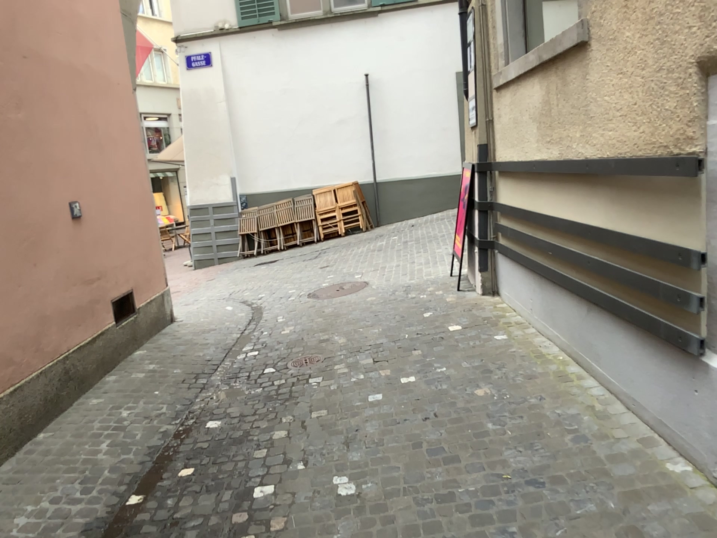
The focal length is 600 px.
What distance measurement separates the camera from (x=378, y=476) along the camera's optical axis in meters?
2.87

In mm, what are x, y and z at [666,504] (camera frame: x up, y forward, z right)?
(-914, 2318, 1222)

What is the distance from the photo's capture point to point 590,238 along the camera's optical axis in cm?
338

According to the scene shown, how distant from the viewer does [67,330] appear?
13.8 ft

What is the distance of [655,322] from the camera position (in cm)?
273

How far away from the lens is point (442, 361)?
13.8 feet

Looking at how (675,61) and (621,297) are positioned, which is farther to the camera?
(621,297)

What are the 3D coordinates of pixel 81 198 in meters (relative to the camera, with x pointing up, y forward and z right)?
(0.55, 4.63, -2.11)

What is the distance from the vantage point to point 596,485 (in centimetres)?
250

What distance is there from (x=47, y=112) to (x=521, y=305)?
387 cm

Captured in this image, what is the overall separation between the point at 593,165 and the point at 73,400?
375 centimetres

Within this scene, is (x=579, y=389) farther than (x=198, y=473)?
Yes

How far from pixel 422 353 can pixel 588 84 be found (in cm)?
216

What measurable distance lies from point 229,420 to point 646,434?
2.42 metres

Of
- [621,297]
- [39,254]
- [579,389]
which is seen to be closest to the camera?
[621,297]

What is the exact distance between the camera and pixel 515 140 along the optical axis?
15.0ft

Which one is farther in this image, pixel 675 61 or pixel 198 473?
pixel 198 473

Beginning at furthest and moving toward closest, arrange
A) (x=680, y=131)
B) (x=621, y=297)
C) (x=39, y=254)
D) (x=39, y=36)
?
(x=39, y=36) → (x=39, y=254) → (x=621, y=297) → (x=680, y=131)

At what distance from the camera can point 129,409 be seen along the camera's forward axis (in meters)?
4.13

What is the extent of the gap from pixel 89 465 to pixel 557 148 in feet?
11.1

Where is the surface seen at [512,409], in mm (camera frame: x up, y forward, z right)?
(-774, 3301, 887)

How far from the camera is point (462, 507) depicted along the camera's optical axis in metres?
2.51

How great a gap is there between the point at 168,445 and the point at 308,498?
1.19m
